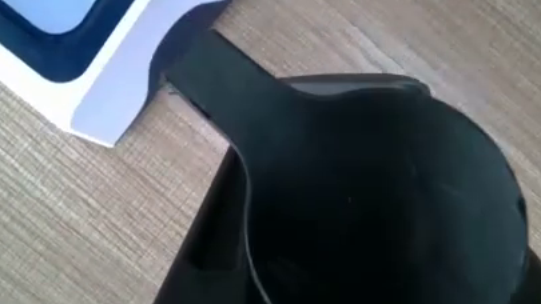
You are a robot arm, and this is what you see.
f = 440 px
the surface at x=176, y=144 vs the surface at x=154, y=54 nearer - the surface at x=154, y=54
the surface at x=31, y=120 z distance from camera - 21 centimeters
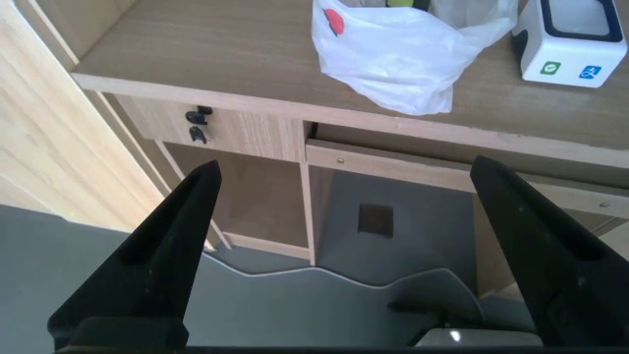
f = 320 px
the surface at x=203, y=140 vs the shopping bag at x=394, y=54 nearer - the shopping bag at x=394, y=54
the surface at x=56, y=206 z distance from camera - 102 centimeters
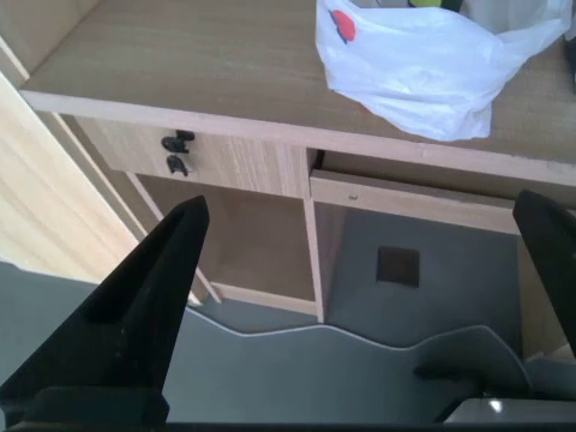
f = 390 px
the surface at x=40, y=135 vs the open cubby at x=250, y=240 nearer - the surface at x=40, y=135
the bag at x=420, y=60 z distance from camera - 32 centimeters
